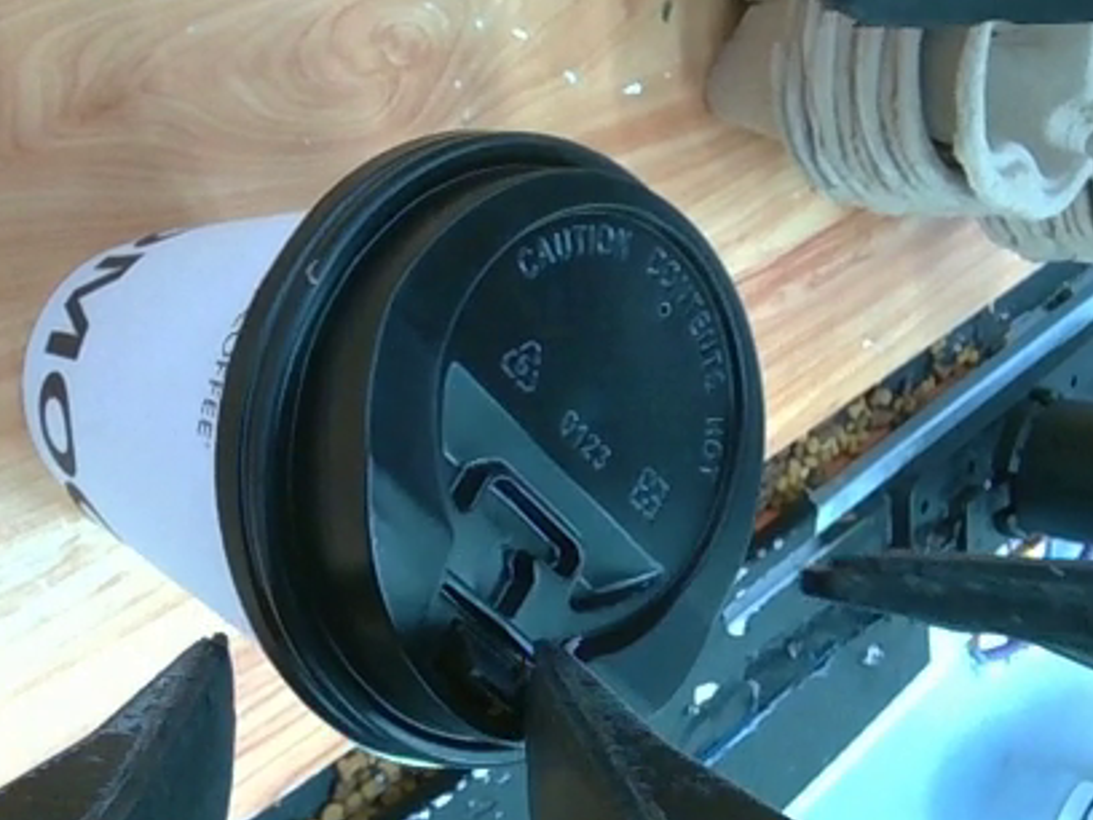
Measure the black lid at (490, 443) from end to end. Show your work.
True size ~ 8.3 cm
Edges: (490, 135), (490, 759)
Size in the image = 759 - 135 = 624 px
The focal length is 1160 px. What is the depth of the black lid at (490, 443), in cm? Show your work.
Depth = focal length * true size / size in the image = 1160 * 8.3 / 624 = 15.4 cm
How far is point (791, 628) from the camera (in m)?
0.45
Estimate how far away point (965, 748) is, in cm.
58.0
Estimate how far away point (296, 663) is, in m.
0.15
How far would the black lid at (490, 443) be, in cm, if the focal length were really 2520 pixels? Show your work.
Depth = focal length * true size / size in the image = 2520 * 8.3 / 624 = 33.5 cm
